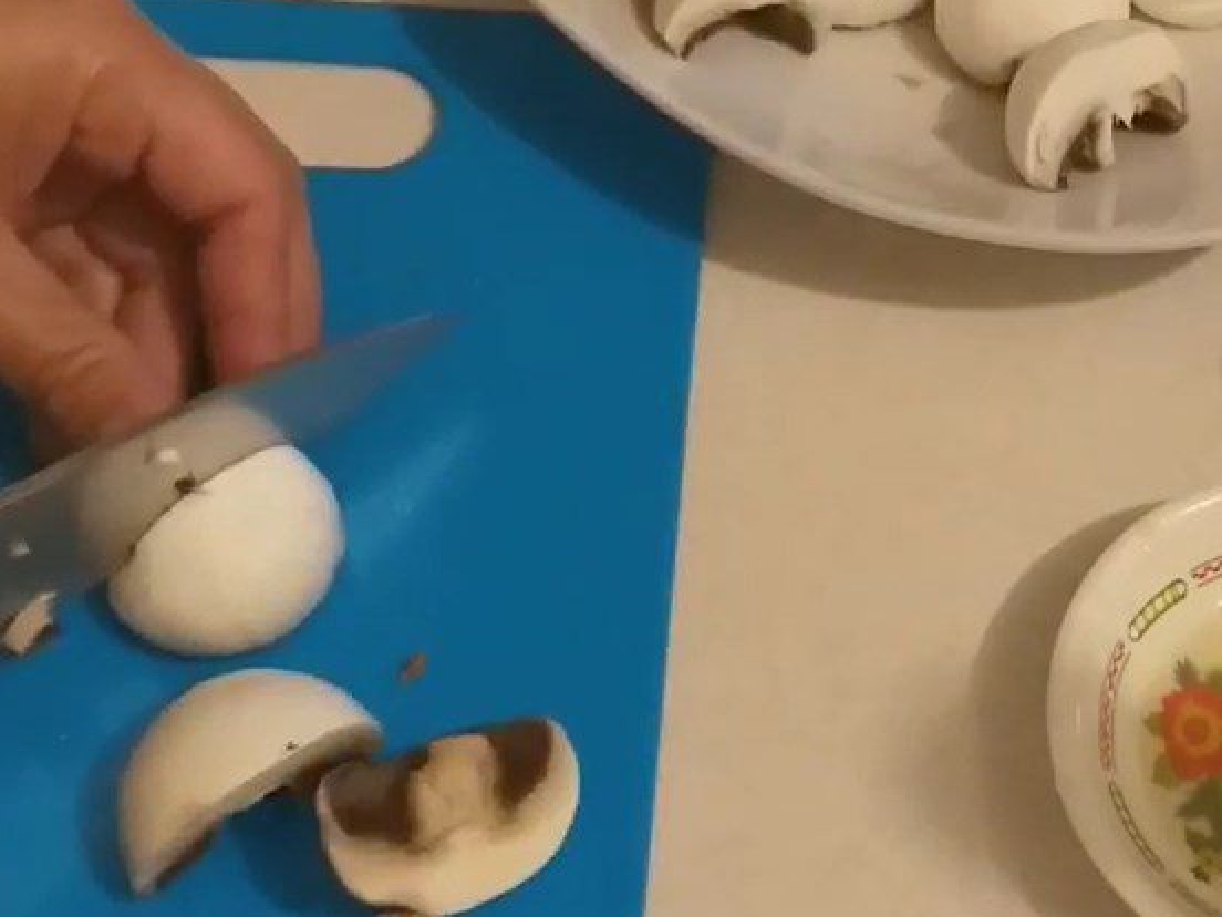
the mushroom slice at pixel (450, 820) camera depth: 607 millimeters
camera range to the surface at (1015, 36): 652 millimeters
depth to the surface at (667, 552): 654 millimeters
